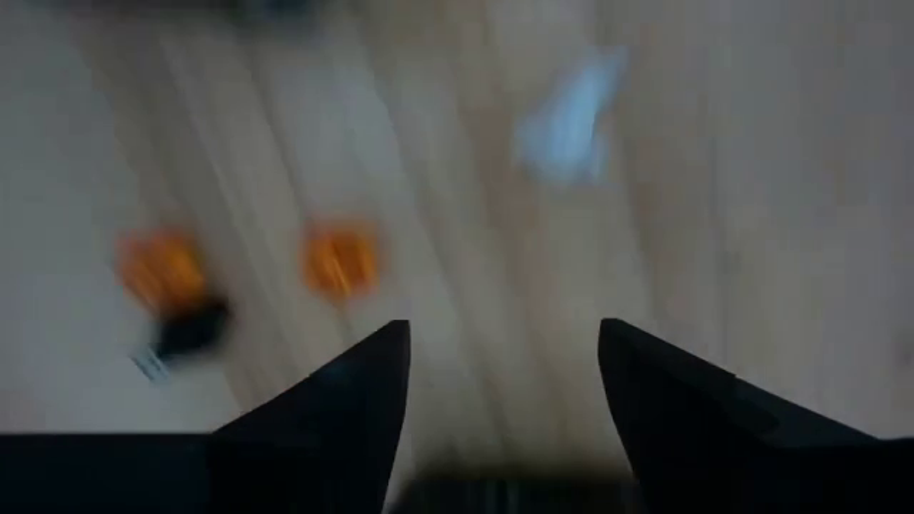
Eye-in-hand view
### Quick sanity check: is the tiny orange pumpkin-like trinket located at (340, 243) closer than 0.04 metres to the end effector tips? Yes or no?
no

